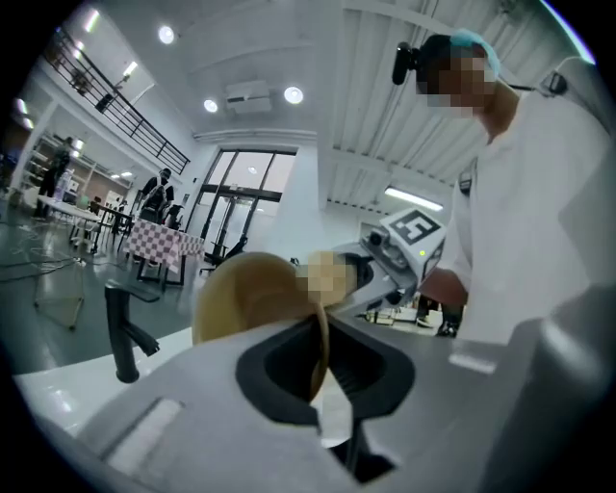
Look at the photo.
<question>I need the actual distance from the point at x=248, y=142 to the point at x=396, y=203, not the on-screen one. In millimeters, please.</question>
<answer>5409 millimeters</answer>
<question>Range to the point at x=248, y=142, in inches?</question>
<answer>176.3 inches</answer>
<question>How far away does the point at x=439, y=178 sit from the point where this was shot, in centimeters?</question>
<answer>202.2 centimeters</answer>
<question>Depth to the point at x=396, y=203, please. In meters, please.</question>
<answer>3.335 meters</answer>
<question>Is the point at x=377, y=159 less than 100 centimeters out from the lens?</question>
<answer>nope</answer>
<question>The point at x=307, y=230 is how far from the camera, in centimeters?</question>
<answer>406.6 centimeters</answer>
